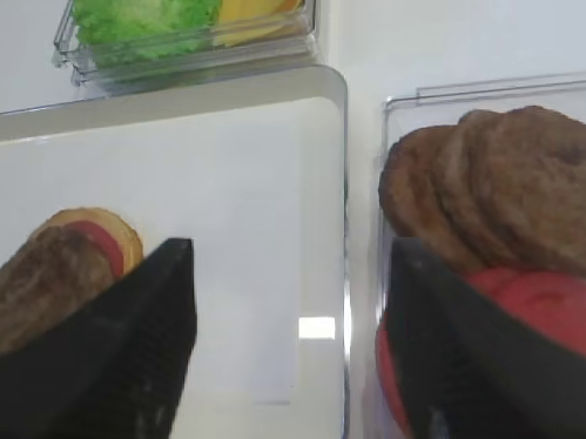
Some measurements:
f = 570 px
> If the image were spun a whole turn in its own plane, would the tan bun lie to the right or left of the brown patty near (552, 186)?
Left
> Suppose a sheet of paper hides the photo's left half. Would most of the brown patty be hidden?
No
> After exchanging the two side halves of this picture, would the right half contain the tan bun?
Yes
